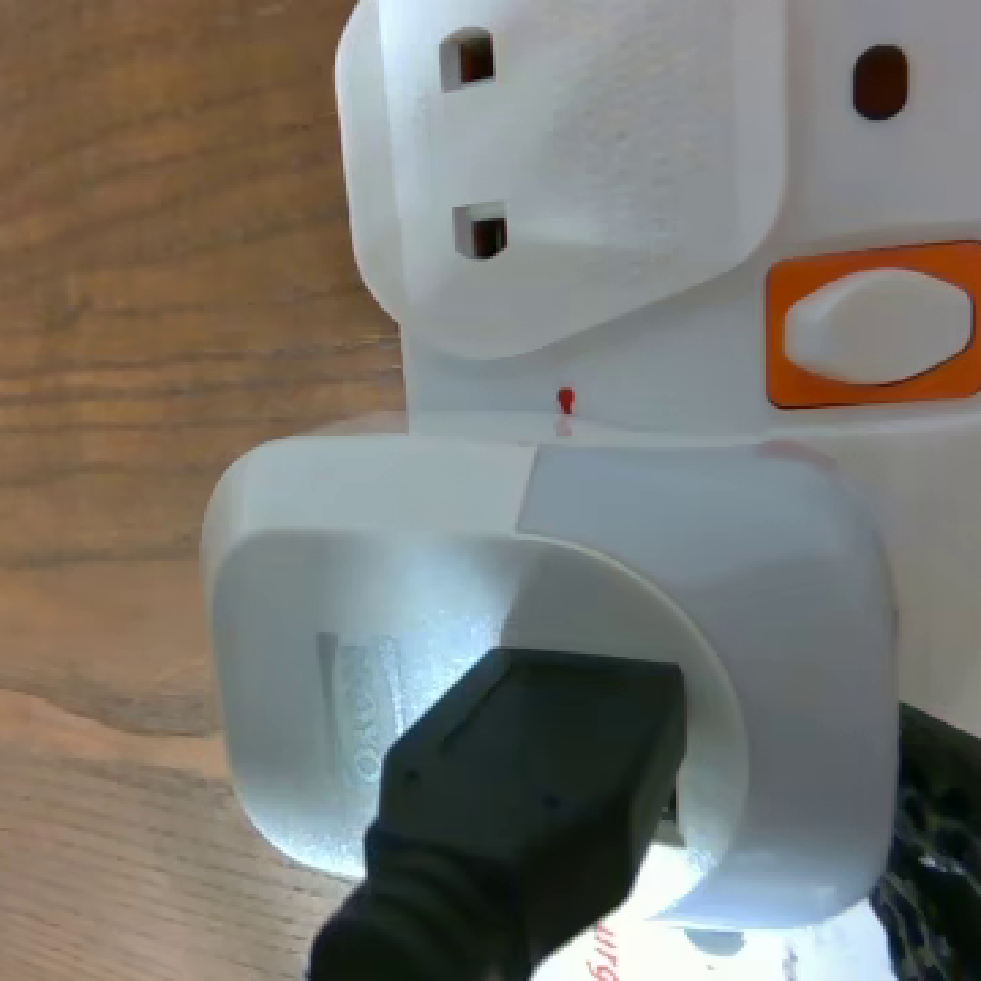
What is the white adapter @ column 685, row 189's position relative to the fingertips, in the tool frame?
right 0.031 m, then up 0.062 m, then forward 0.021 m
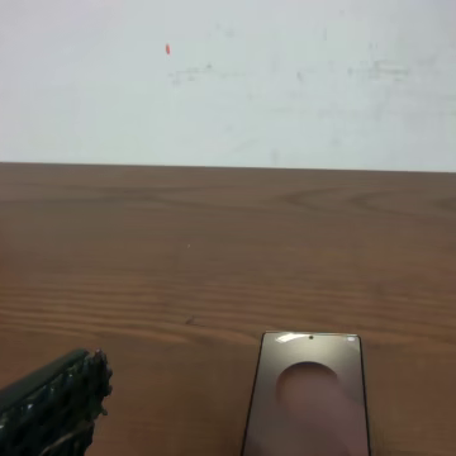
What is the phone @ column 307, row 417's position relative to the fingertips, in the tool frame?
right 0.012 m, then down 0.156 m, then forward 0.115 m
